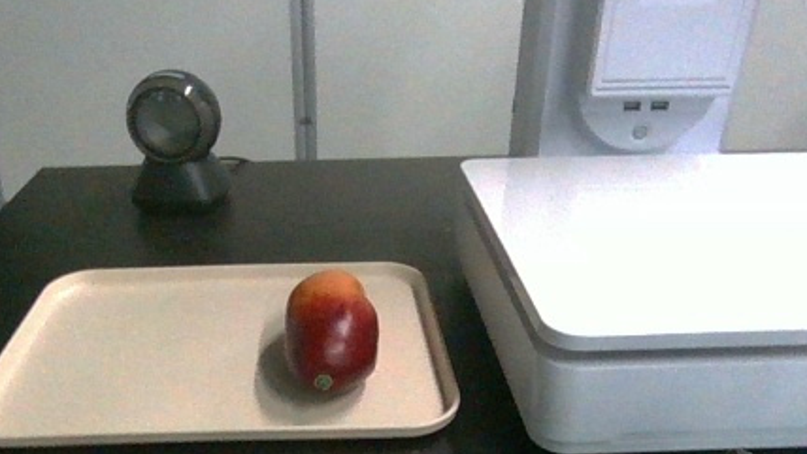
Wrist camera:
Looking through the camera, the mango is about 455mm away.
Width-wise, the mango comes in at 57mm.
